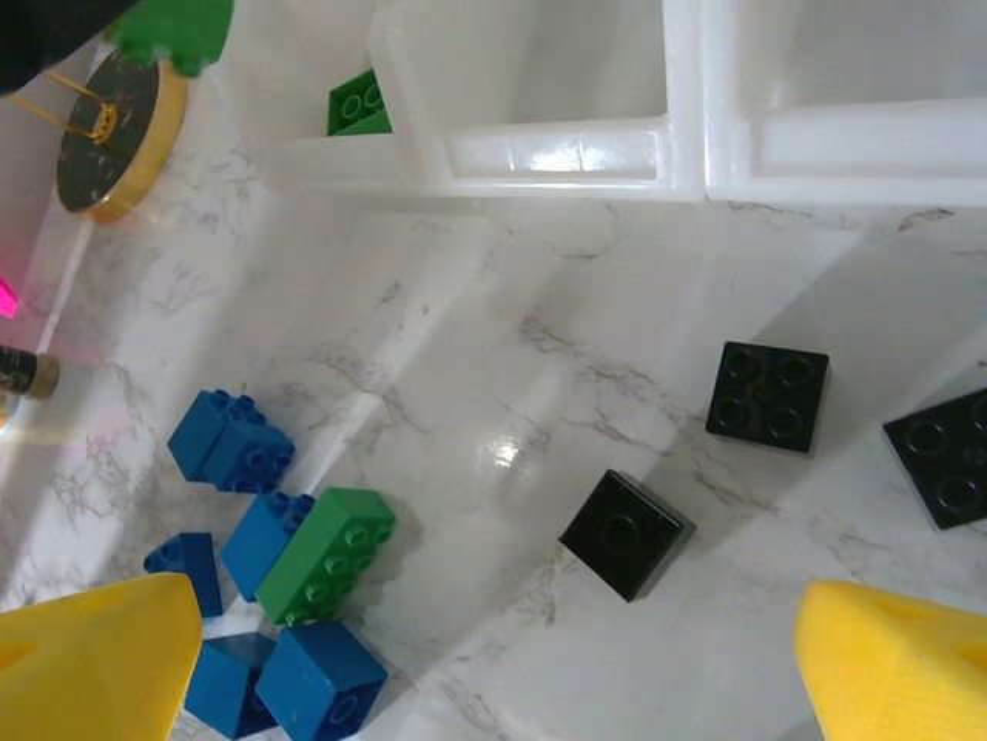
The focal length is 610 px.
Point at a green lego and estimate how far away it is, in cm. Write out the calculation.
Pixel: (333, 547)
Endpoints: (280, 623), (373, 490)
Span in pixels = sqrt((373 - 280)^2 + (623 - 490)^2) = 162 px
Real span ≈ 6.9 cm
Distance from the camera = focal length * real span / span in pixels = 610 * 6.9 / 162 = 26.0 cm
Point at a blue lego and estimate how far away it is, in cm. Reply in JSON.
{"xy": [320, 686], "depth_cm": 24.2}
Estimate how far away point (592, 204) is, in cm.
26.1
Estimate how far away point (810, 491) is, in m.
0.196
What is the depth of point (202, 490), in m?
0.358
